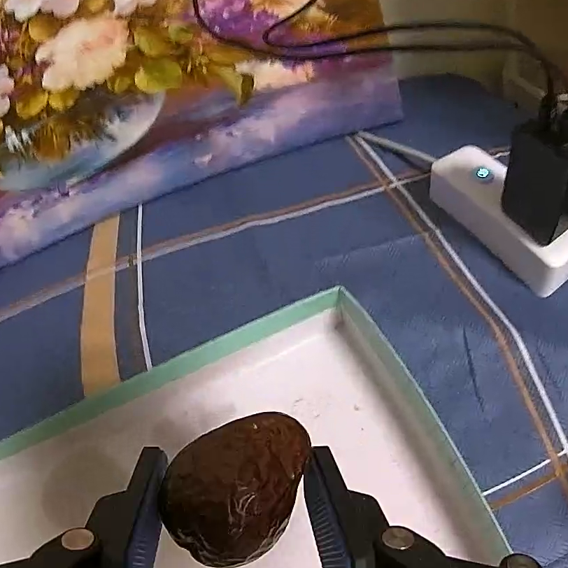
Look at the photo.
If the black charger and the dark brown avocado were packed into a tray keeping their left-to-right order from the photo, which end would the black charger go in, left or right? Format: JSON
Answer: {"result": "right"}
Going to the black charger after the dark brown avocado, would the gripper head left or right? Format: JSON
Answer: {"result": "right"}
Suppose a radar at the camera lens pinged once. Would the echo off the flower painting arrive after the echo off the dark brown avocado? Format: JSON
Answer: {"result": "yes"}
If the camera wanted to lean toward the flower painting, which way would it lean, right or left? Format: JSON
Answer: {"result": "left"}
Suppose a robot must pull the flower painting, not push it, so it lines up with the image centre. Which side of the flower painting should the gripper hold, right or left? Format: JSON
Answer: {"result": "right"}
